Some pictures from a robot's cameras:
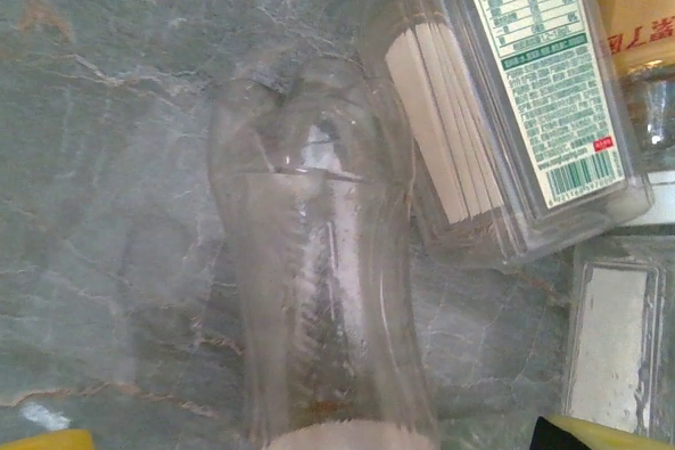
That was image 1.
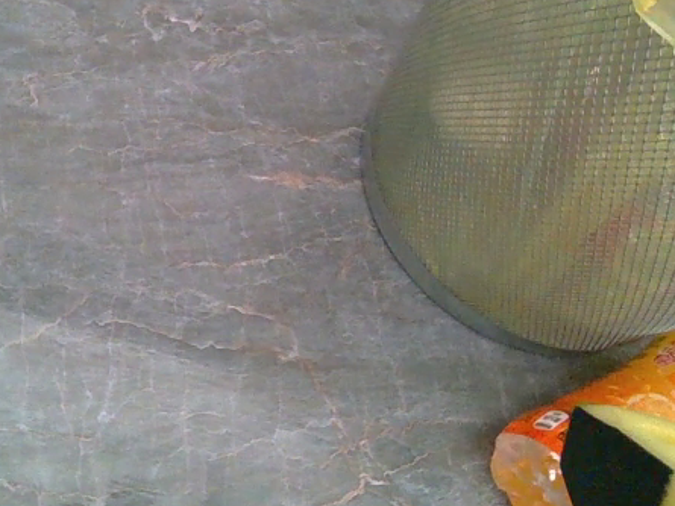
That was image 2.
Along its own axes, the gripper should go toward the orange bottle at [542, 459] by 11.8cm right and 13.3cm down.
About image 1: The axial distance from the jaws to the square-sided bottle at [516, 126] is 5.9cm.
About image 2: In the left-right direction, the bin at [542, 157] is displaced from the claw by 10.1cm right.
